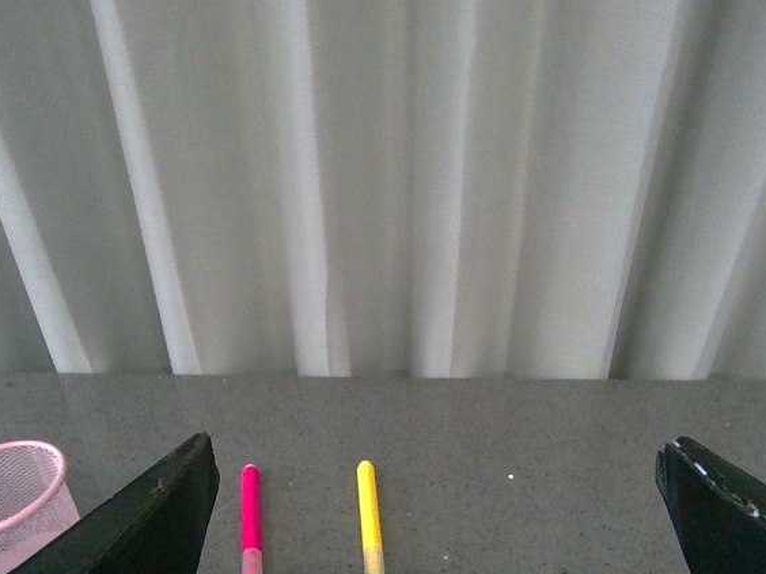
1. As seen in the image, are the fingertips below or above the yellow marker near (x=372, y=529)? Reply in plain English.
In the image, the fingertips are above the yellow marker near (x=372, y=529).
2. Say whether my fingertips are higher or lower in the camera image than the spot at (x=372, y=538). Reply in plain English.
In the camera image, the fingertips appear higher than the spot at (x=372, y=538).
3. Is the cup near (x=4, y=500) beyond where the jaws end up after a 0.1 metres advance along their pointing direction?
yep
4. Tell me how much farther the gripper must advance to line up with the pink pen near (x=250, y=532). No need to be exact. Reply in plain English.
The axial distance from the jaws to the pink pen near (x=250, y=532) is 0.22 metres.
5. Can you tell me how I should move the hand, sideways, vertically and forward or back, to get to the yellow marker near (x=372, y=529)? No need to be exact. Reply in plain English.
The three-part move needed to put the fingertips on the yellow marker near (x=372, y=529) is 0.02 metres left, 0.29 metres down and 0.22 metres forward.
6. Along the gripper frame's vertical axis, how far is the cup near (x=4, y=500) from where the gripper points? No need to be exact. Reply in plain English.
The up/down offset of the cup near (x=4, y=500) from the tool axis, in the gripper's own frame, is 0.24 metres down.
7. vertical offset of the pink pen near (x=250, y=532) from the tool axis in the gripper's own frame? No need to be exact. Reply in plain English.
According to the wrist camera, the pink pen near (x=250, y=532) sits relative to the claw's center line at 0.29 metres down.
